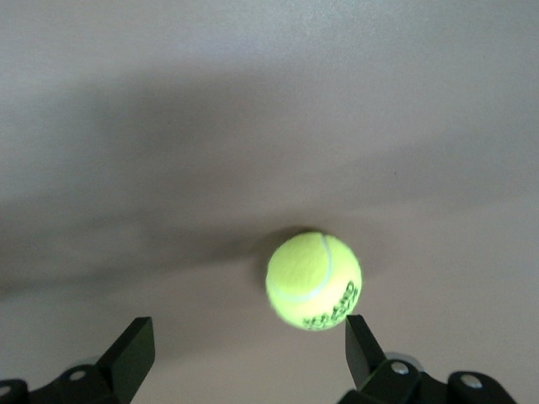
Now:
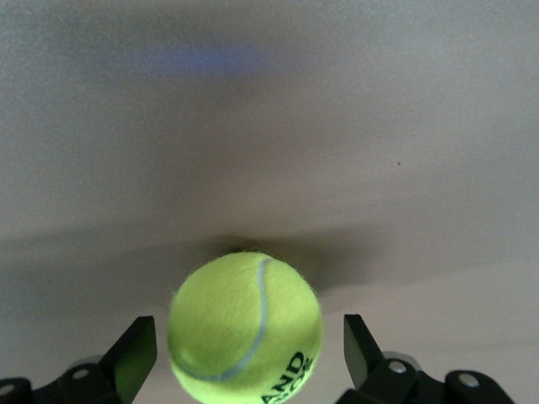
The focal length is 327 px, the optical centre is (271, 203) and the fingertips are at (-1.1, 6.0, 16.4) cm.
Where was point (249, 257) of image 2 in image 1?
[313, 234]
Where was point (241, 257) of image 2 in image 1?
[308, 235]
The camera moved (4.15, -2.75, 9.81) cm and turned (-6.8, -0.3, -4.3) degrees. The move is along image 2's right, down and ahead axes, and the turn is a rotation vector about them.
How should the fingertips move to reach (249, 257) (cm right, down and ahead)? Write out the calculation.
Same point in image 1: (313, 234)
Lens distortion: small
With the camera's turn undone = (313, 234) rotated by (6.8, 0.3, 4.3) degrees = (314, 198)
Parallax in x = 314 - 249 = 65 px
Pixels from centre = 314 - 271 = 43 px
Depth = (focal length * move right - pixels from centre * move ahead) / parallax = (327 * 4.15 - 43 * 9.81) / 65 = (1357.05 - 421.83) / 65 = 935.22 / 65 = 14.4 cm
Right of the camera = (x - centre x) * depth / focal length = (249 - 271) * 14.4 / 327 = -1.0 cm
Down from the camera = (y - centre y) * depth / focal length = (257 - 203) * 14.4 / 327 = 2.4 cm
From the fingertips = (right, down, depth) - fingertips = (-1.0, 2.4, 14.4) - (-1.1, 6.0, 16.4) = (0.1, -3.6, -2.0) cm
If I closed now, would that point be between the fingertips? no
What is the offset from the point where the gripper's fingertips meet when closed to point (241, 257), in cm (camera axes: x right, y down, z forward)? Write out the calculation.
Same point in image 1: (308, 235)
Lens distortion: small
With the camera's turn undone = (308, 235) rotated by (6.8, 0.3, 4.3) degrees = (309, 199)
Parallax in x = 309 - 241 = 68 px
Pixels from centre = 309 - 271 = 38 px
Depth = (focal length * move right - pixels from centre * move ahead) / parallax = (327 * 4.15 - 38 * 9.81) / 68 = (1357.05 - 372.78) / 68 = 984.27 / 68 = 14.5 cm
Right of the camera = (x - centre x) * depth / focal length = (241 - 271) * 14.5 / 327 = -1.3 cm
Down from the camera = (y - centre y) * depth / focal length = (257 - 203) * 14.5 / 327 = 2.4 cm
From the fingertips = (right, down, depth) - fingertips = (-1.3, 2.4, 14.5) - (-1.1, 6.0, 16.4) = (-0.2, -3.6, -1.9) cm
If I closed now, would that point be between the fingertips? no
